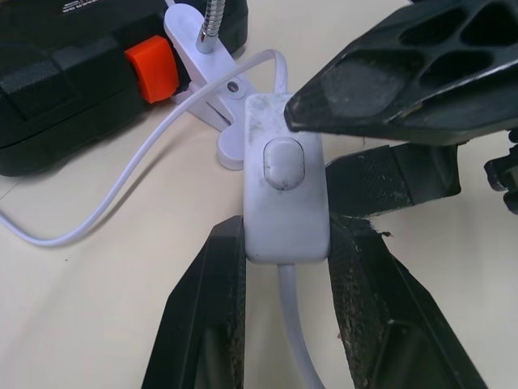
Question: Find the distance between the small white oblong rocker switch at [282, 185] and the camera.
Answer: around 8.7 cm

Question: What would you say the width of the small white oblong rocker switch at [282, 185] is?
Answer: around 2.2 cm

